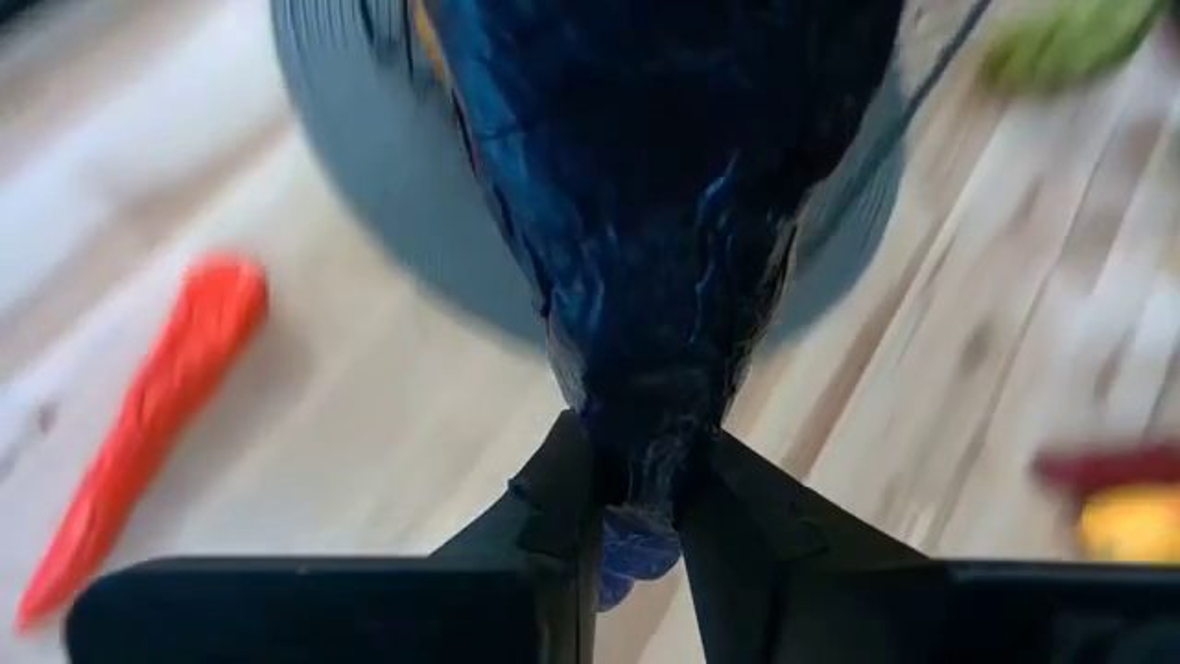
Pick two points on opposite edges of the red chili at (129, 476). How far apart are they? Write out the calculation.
Actual size: about 14.5 cm
Opposite edges: (62, 610), (243, 255)
Size in pixels = sqrt((243 - 62)^2 + (610 - 255)^2) = 398 px
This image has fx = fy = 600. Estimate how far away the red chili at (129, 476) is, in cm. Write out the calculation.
Distance = focal length * actual size / size in pixels = 600 * 14.5 / 398 = 21.9 cm
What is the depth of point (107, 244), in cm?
23.6
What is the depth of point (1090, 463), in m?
0.375
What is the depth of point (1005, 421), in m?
0.384
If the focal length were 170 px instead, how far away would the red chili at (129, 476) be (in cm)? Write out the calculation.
Distance = focal length * actual size / size in pixels = 170 * 14.5 / 398 = 6.2 cm
